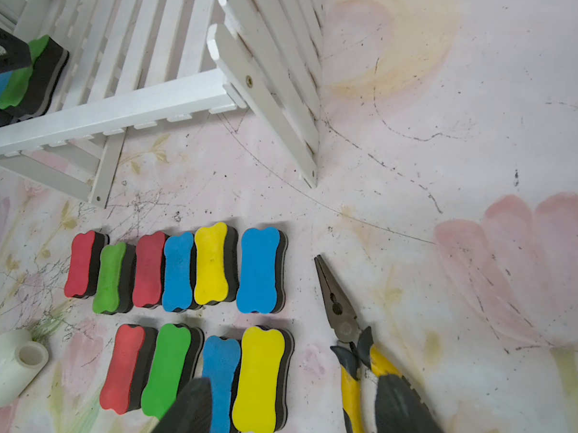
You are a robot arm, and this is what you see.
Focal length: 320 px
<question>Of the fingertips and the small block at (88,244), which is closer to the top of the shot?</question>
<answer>The small block at (88,244)</answer>
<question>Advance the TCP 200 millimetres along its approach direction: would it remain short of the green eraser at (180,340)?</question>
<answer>No</answer>
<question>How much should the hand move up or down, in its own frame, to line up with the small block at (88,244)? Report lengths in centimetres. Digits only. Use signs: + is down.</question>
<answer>12</answer>
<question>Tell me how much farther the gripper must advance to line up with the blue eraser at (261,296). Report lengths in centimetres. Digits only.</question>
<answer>15</answer>
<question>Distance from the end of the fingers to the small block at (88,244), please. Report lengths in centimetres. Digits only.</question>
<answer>37</answer>
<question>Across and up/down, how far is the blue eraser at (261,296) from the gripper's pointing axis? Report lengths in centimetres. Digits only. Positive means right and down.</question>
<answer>[-3, 10]</answer>
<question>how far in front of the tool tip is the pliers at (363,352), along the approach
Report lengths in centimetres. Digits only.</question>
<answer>10</answer>
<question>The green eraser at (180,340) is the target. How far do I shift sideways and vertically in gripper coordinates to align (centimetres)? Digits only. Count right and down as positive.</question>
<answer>[-10, 14]</answer>
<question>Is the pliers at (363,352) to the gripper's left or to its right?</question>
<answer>right</answer>
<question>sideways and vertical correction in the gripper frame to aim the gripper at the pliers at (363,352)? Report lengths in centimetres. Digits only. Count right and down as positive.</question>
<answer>[5, 10]</answer>
